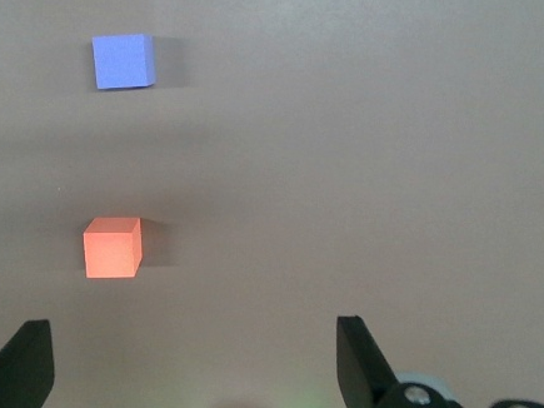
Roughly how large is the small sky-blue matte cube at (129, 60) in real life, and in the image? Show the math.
Real span ≈ 6.6 cm
Endpoints: (95, 63), (152, 59)
Span in the image = √((152 − 95)² + (63 − 59)²) = 57 px
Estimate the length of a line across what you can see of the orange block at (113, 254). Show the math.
Real span ≈ 7.6 cm
Endpoints: (113, 218), (113, 277)
Span in the image = 277 − 218 = 59 px
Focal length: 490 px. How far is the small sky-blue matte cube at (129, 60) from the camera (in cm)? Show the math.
Distance from the camera = focal length × real span / span in the image = 490 × 6.6 / 57 = 56.7 cm
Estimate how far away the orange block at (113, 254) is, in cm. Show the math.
Distance from the camera = focal length × real span / span in the image = 490 × 7.6 / 59 = 63.1 cm
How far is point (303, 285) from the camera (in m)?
0.677
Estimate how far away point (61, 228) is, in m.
0.667
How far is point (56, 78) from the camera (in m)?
0.625
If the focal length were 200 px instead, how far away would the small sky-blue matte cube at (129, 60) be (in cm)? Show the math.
Distance from the camera = focal length × real span / span in the image = 200 × 6.6 / 57 = 23.2 cm
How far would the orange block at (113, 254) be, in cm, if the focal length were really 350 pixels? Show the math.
Distance from the camera = focal length × real span / span in the image = 350 × 7.6 / 59 = 45.1 cm
